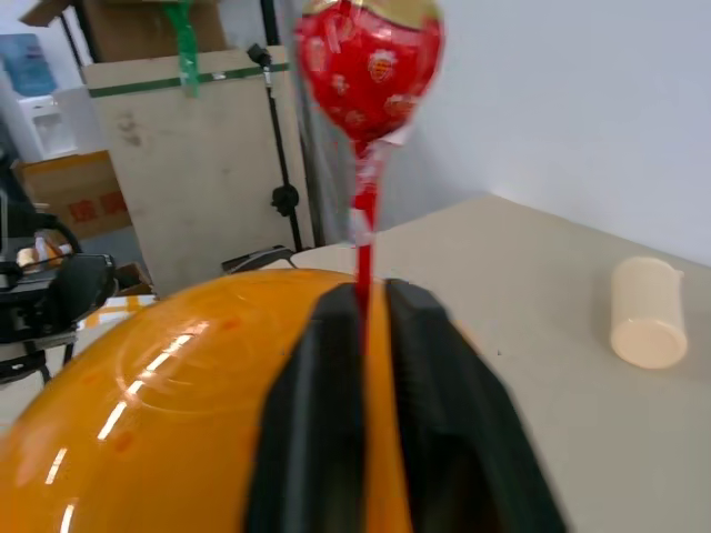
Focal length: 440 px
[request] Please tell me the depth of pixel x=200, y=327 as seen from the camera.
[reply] Approximately 16.1 cm
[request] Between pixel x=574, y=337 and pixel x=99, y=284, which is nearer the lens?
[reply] Pixel x=99, y=284
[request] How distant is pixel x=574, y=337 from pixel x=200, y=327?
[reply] Approximately 40.8 cm
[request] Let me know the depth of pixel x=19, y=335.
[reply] Approximately 24.7 cm
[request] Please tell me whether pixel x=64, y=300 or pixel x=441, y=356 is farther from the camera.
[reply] Pixel x=64, y=300
